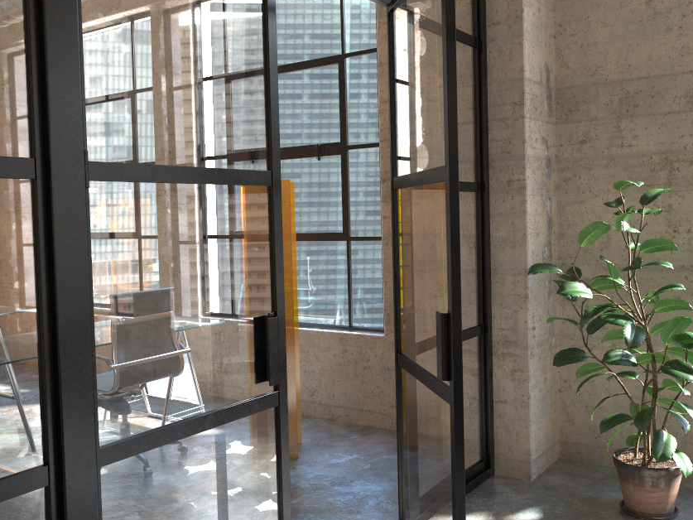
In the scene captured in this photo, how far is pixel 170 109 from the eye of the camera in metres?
2.13

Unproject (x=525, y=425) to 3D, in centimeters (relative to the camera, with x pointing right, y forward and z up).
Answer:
(94, 388, -87)

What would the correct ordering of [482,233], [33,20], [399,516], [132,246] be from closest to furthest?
[33,20] < [132,246] < [399,516] < [482,233]

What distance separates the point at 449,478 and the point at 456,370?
0.41m

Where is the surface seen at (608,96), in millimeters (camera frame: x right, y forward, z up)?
(1415, 3947, 882)

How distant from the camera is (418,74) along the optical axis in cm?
273

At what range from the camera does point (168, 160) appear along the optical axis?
2.13 meters

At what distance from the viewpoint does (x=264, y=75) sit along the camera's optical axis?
97.3 inches

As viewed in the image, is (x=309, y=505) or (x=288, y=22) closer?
(x=309, y=505)

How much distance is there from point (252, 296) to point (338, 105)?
2.88 metres

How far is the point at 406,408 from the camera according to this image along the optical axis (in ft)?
10.2

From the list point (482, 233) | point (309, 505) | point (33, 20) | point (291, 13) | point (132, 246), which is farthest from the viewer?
point (291, 13)

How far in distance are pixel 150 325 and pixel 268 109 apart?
0.86 m

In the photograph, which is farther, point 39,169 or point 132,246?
point 132,246

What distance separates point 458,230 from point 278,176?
2.10 feet

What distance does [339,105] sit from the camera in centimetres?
503

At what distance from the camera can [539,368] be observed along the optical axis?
396cm

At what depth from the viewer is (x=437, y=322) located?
8.22ft

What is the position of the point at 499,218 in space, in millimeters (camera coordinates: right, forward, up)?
(811, 3887, 222)

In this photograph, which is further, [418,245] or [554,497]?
[554,497]

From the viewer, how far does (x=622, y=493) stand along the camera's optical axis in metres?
3.48

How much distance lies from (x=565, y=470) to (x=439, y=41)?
8.51 feet

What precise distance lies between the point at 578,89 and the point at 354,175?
1602 millimetres
